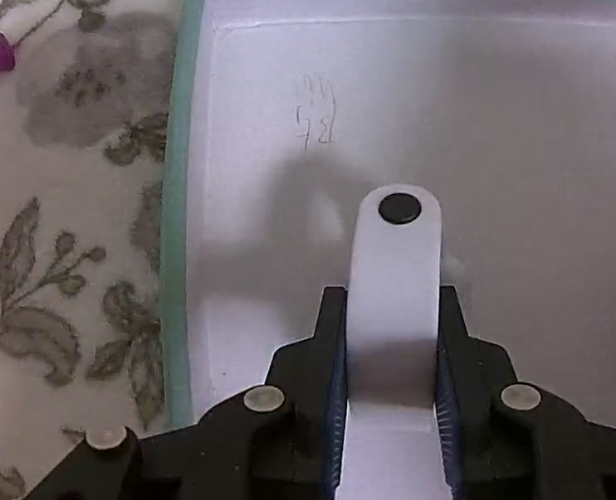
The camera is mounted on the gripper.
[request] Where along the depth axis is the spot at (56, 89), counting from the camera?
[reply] roughly 7.0 inches
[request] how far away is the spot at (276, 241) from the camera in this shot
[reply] roughly 6.3 inches
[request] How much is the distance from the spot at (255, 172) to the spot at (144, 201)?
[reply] roughly 1.6 inches
